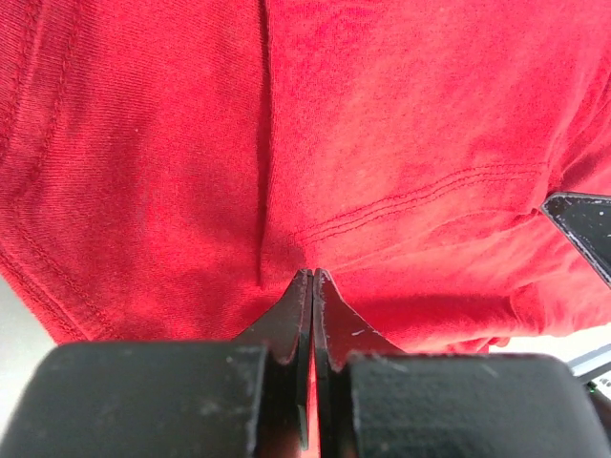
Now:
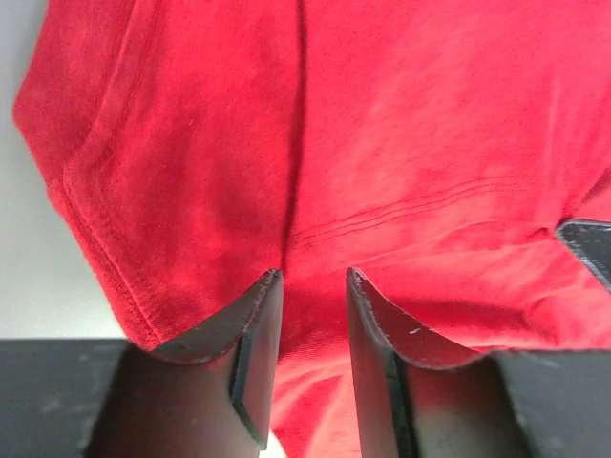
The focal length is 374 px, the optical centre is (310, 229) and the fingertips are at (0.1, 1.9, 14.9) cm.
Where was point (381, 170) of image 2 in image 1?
[361, 168]
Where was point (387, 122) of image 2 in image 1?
[366, 116]
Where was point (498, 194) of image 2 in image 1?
[487, 184]
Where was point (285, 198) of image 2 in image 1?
[257, 207]
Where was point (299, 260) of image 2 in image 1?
[275, 270]
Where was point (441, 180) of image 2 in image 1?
[427, 174]
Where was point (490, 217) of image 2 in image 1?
[479, 208]
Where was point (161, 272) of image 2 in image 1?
[116, 301]
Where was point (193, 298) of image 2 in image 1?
[158, 322]
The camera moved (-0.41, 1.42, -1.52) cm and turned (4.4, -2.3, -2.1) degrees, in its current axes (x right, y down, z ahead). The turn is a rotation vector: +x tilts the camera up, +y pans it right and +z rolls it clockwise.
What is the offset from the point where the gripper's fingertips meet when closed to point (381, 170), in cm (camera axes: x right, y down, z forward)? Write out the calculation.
In image 1: (361, 168)
Lens distortion: small
With the camera's turn undone = (361, 168) rotated by (-4.4, 2.3, 2.1) degrees = (378, 199)
Disparity in y = 199 - 170 = 29 px
Pixels from centre = 199 - 229 = -30 px
Depth = (focal length × move down - pixels from centre × move ahead) / disparity = (374 × 1.42 - (-30) × (-1.52)) / 29 = (531.08 - 45.6) / 29 = 485.48 / 29 = 16.7 cm
Right of the camera = (x - centre x) × depth / focal length = (381 - 310) × 16.7 / 374 = 3.2 cm
Down from the camera = (y - centre y) × depth / focal length = (170 - 229) × 16.7 / 374 = -2.6 cm
From the fingertips = (right, down, depth) - fingertips = (3.2, -2.6, 16.7) - (0.1, 1.9, 14.9) = (3.1, -4.5, 1.8) cm
Would the fingertips close on that exact spot? no
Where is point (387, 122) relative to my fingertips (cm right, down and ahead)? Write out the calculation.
In image 1: (366, 116)
Lens distortion: small
With the camera's turn undone = (366, 116) rotated by (-4.4, 2.3, 2.1) degrees = (384, 148)
Disparity in y = 148 - 122 = 26 px
Pixels from centre = 148 - 229 = -81 px
Depth = (focal length × move down - pixels from centre × move ahead) / disparity = (374 × 1.42 - (-81) × (-1.52)) / 26 = (531.08 - 123.12) / 26 = 407.96 / 26 = 15.7 cm
Right of the camera = (x - centre x) × depth / focal length = (387 - 310) × 15.7 / 374 = 3.2 cm
Down from the camera = (y - centre y) × depth / focal length = (122 - 229) × 15.7 / 374 = -4.5 cm
From the fingertips = (right, down, depth) - fingertips = (3.2, -4.5, 15.7) - (0.1, 1.9, 14.9) = (3.1, -6.4, 0.8) cm
Would the fingertips close on that exact spot? no
